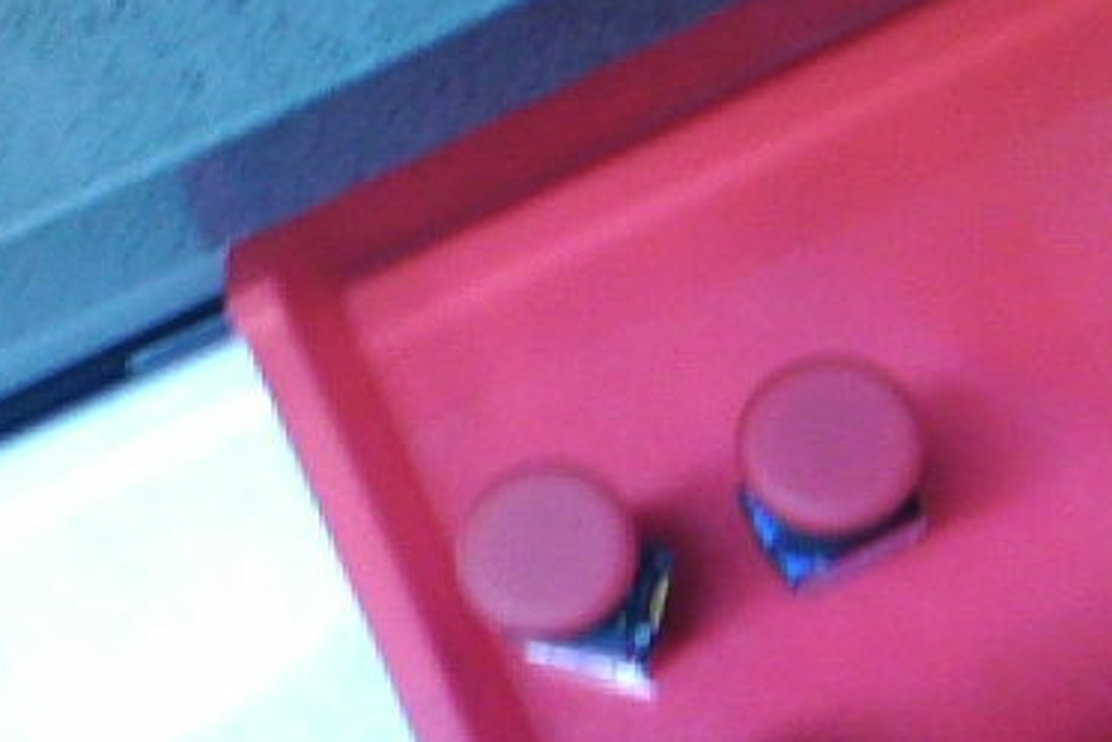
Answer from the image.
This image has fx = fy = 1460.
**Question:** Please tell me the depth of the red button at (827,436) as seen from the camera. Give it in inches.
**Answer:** The camera is 11.7 inches from the red button at (827,436).

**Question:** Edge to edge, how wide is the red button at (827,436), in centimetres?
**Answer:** Around 3.8 centimetres across.

